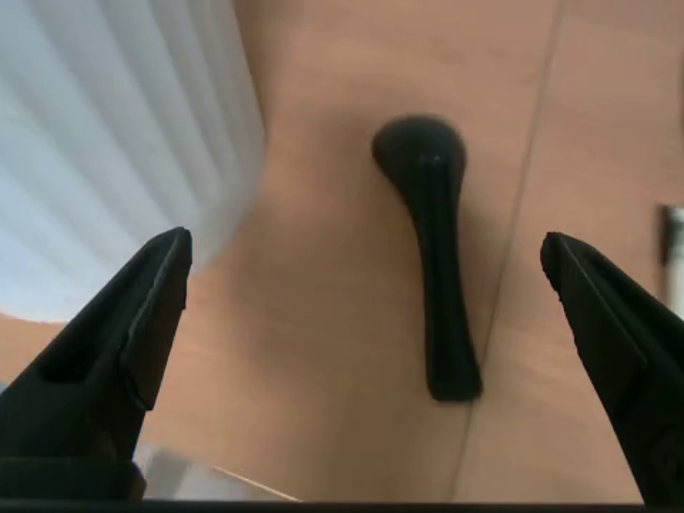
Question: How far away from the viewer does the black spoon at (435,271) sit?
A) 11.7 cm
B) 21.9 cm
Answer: B)

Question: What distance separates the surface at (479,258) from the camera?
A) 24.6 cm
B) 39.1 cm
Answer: A)

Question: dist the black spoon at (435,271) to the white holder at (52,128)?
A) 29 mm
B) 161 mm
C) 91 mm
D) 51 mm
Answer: B)

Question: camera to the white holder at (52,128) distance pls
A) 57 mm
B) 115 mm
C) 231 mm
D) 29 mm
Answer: B)

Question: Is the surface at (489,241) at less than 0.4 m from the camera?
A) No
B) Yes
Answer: B)

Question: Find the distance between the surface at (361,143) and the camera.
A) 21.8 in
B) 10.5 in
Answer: B)

